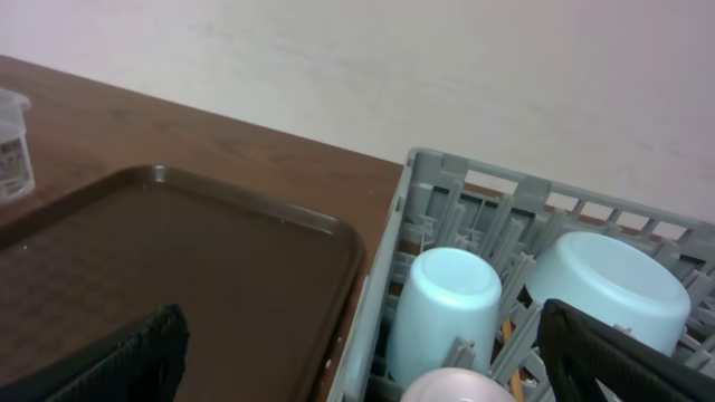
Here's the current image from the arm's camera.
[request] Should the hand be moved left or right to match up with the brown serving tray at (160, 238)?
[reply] left
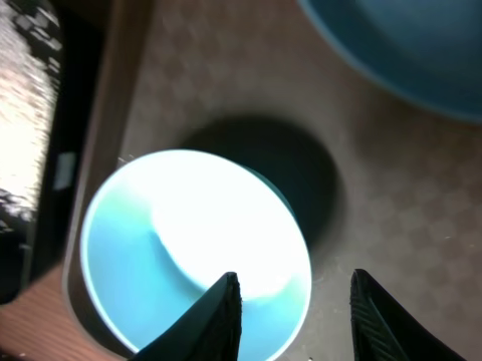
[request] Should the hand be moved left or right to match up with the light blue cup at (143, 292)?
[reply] left
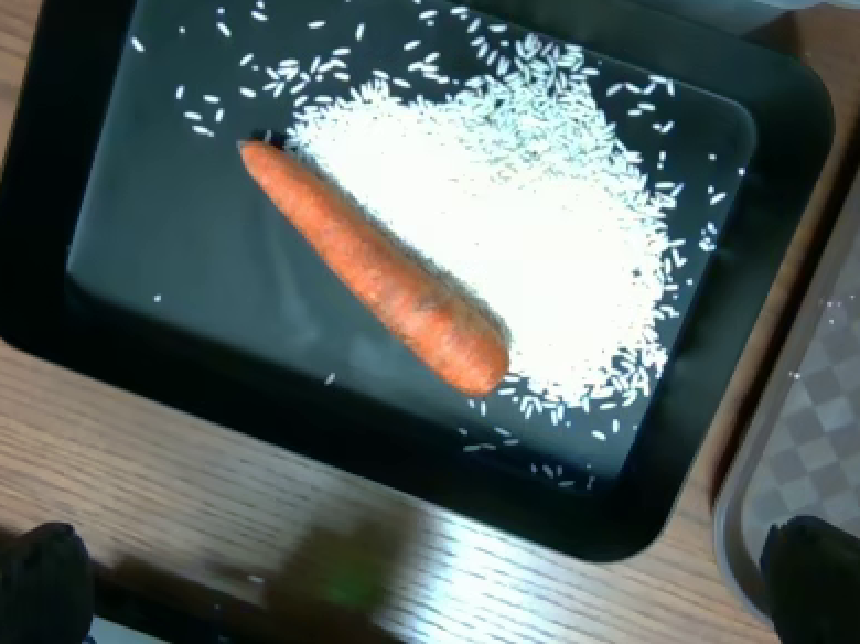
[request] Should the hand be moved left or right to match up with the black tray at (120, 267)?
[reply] left
